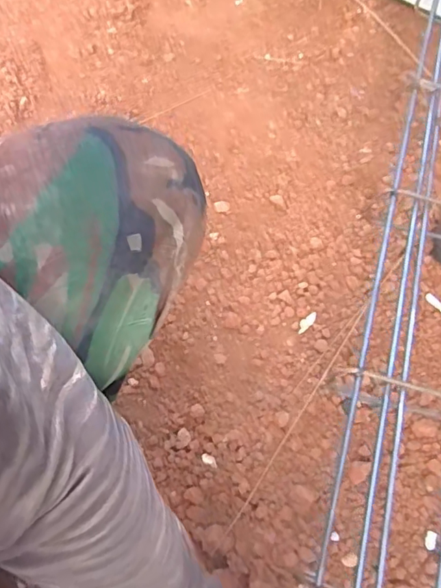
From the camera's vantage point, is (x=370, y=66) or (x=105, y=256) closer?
(x=105, y=256)

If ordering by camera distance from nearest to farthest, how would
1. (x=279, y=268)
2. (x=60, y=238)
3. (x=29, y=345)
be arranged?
(x=29, y=345)
(x=60, y=238)
(x=279, y=268)

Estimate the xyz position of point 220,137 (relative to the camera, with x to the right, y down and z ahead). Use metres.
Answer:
(-0.005, -0.259, 0.843)

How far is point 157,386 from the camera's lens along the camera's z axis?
27.07 inches

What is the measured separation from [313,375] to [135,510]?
1.460ft

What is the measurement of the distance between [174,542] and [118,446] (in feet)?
0.353

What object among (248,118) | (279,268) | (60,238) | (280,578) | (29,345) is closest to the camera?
(29,345)

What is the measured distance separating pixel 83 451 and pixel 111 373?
65 mm

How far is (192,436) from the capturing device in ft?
2.171

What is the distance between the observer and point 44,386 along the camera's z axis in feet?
0.850

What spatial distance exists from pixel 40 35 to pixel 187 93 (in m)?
0.324

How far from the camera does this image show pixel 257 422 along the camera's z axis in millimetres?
678

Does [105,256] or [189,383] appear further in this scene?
[189,383]

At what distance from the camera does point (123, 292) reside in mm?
300

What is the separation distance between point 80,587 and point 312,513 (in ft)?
1.338

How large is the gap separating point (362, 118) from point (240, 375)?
0.493 metres

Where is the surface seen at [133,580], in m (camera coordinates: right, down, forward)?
(-0.057, 0.183, 0.324)

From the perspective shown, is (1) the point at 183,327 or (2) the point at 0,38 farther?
(2) the point at 0,38

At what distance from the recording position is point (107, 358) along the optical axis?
317mm

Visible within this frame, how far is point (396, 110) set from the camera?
2.916 ft

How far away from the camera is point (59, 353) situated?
26.7 centimetres

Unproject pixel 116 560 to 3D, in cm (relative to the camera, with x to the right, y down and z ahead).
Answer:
(-6.5, 16.3, 30.8)

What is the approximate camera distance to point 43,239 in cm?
28.2
